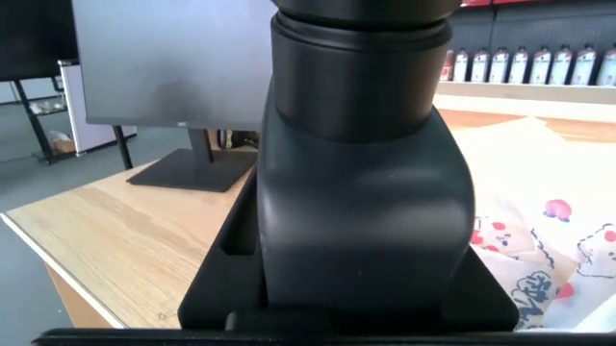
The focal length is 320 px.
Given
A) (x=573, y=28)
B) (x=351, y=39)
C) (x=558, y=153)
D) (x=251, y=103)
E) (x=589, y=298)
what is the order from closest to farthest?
(x=351, y=39), (x=589, y=298), (x=558, y=153), (x=251, y=103), (x=573, y=28)

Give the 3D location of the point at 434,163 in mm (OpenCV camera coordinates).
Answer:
(23, -2, 57)

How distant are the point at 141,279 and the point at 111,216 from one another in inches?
7.99

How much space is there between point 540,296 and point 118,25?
2.454 feet

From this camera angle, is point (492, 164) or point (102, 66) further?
point (102, 66)

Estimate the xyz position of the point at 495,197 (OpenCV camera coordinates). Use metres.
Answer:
(0.248, 0.032, 0.418)

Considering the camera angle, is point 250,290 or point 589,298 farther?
point 589,298

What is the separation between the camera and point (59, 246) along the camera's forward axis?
1.545ft

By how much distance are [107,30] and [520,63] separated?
1601 mm

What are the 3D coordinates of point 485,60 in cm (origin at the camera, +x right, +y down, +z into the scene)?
(83.9, -53.6, 149.1)

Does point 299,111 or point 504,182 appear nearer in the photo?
point 299,111

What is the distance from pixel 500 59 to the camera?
145.8cm

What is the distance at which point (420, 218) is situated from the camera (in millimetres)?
53

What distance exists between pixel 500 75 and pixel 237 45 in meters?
1.41

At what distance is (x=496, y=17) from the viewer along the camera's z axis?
5.043ft

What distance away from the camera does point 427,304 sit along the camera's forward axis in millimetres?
64

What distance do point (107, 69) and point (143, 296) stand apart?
0.46 m

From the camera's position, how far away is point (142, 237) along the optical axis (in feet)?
1.58

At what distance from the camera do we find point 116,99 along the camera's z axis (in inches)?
24.86

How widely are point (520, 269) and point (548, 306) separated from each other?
0.06m

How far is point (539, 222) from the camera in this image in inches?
15.07

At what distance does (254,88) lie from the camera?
22.88 inches

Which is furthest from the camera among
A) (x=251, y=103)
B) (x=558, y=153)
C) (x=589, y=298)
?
(x=251, y=103)
